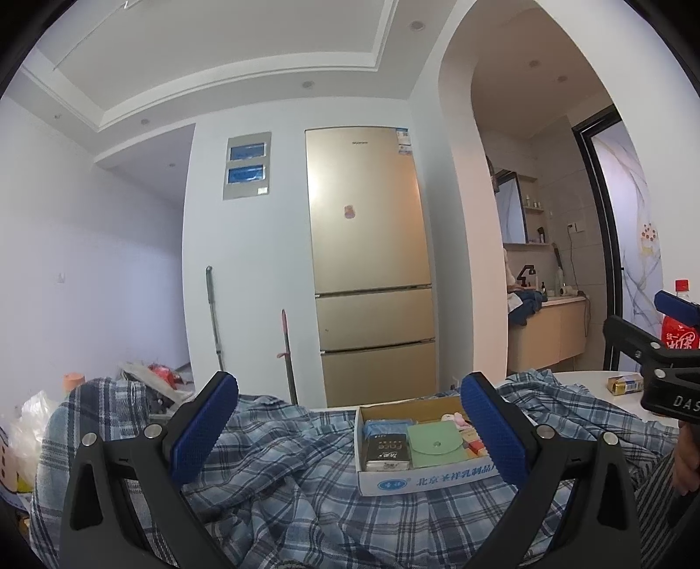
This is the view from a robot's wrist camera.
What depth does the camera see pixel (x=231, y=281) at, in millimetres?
1609 mm.
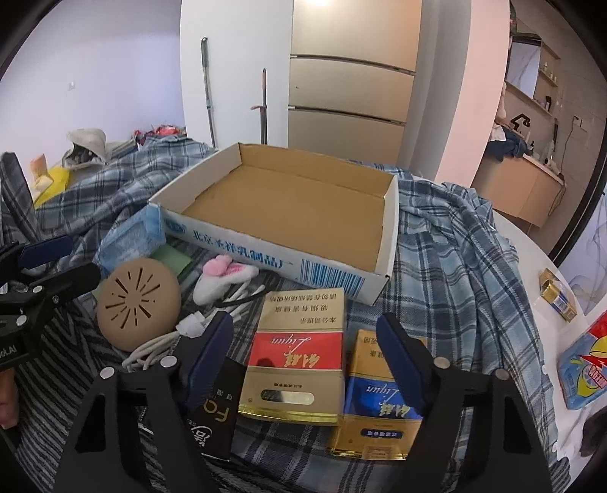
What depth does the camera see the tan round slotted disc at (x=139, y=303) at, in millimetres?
145 mm.
